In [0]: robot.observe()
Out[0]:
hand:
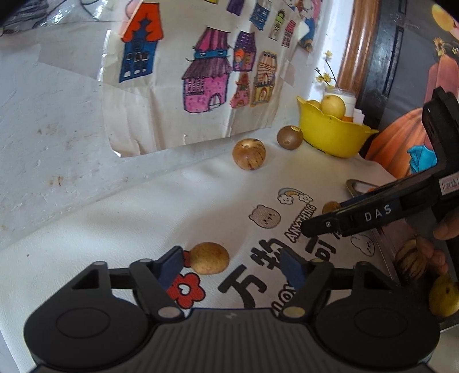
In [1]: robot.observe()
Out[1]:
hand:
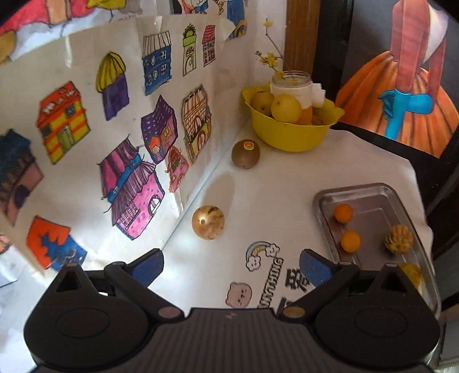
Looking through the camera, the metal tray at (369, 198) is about 35.9 cm away.
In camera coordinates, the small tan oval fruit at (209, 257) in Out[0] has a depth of 14.5 cm.
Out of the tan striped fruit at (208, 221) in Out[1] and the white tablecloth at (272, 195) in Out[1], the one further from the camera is the white tablecloth.
